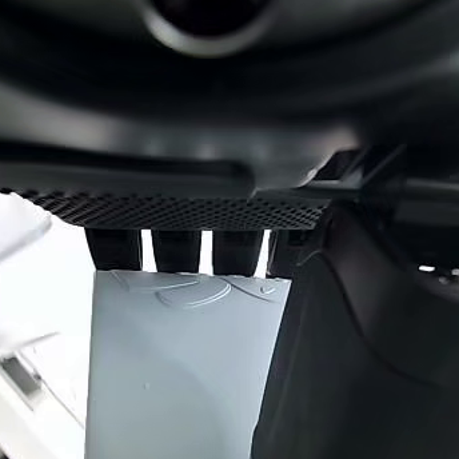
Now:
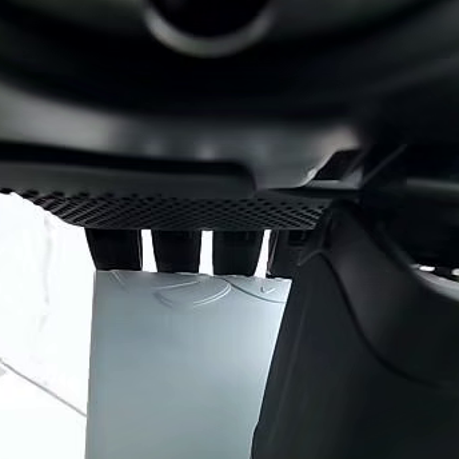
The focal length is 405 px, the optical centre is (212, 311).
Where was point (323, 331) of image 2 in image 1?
on the gripper
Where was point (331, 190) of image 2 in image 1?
on the gripper
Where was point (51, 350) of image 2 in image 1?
[69, 380]
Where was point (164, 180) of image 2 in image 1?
on the gripper
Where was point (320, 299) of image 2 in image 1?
on the gripper
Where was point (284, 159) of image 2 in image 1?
on the gripper
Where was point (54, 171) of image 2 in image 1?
on the gripper
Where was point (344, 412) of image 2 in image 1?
on the gripper
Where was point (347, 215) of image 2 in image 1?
on the gripper
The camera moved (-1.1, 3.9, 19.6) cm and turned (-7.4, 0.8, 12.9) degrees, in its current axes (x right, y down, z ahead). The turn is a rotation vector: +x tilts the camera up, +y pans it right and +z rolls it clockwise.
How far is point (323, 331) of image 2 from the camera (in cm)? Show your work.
In image 1: it moves with the camera, so can't triangulate
Estimated depth ≈ 6.3 cm
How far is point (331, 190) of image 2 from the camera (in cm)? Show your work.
In image 1: it moves with the camera, so can't triangulate
Estimated depth ≈ 6.5 cm
